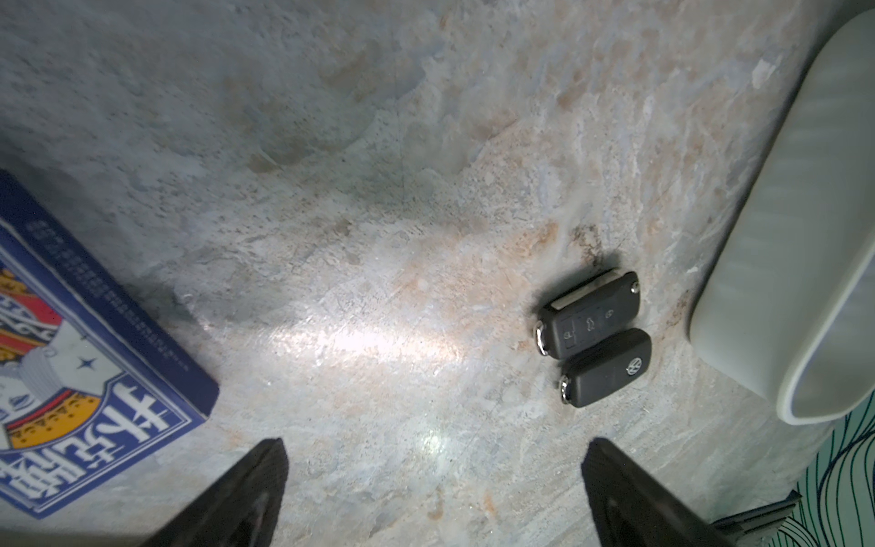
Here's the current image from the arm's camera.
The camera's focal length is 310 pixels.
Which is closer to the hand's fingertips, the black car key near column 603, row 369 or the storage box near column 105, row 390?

the storage box

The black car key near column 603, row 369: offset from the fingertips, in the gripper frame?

right by 0.104 m, down by 0.043 m, forward by 0.081 m

